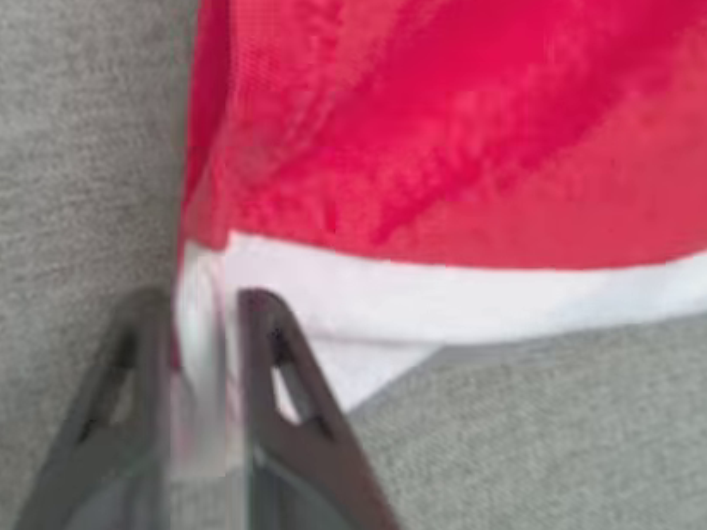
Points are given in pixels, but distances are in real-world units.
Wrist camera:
Query: I'd like to know the distance between the point at 620,432 and the point at 319,437.
Result: 8.7 centimeters
Query: What is the depth value of the point at 319,437?
Result: 8.4 centimeters
Query: Between the point at 363,76 and the point at 506,66, what's the distance?
Result: 2.4 centimeters
Query: How far away does the point at 454,301 sit from the point where this was shot?
Result: 12.7 centimeters
